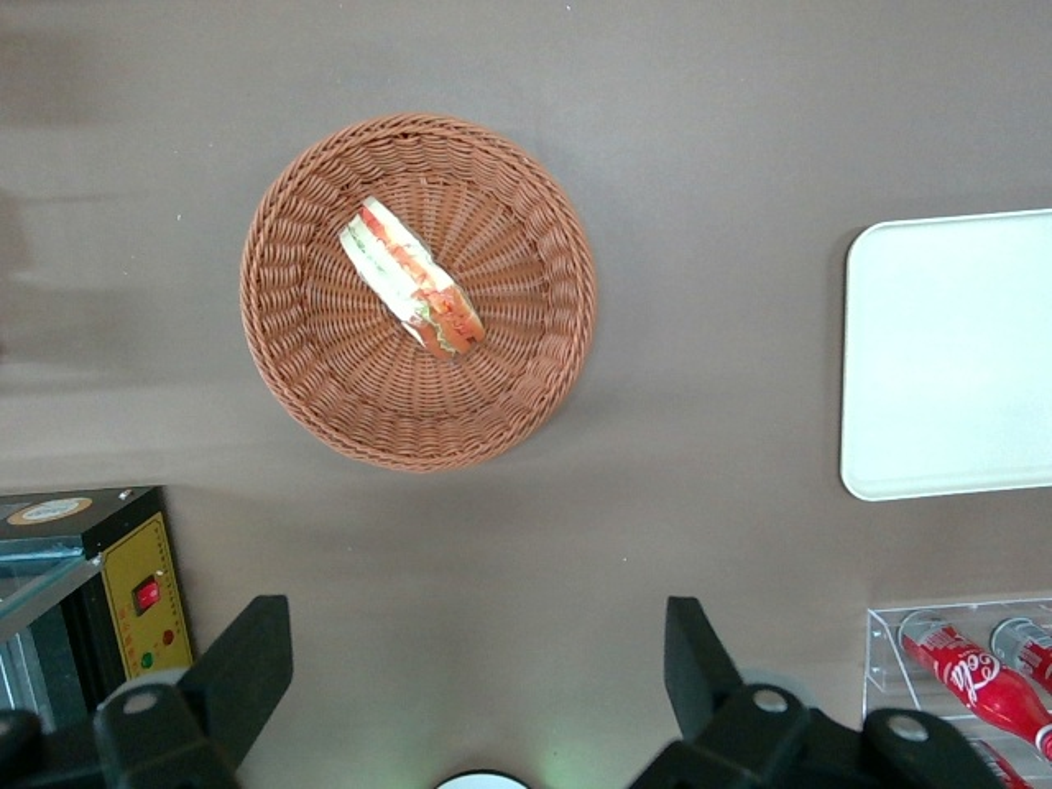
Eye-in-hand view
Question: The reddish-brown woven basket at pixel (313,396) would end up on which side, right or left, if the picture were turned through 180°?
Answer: Right.

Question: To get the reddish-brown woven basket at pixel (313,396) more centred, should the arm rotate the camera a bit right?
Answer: No.

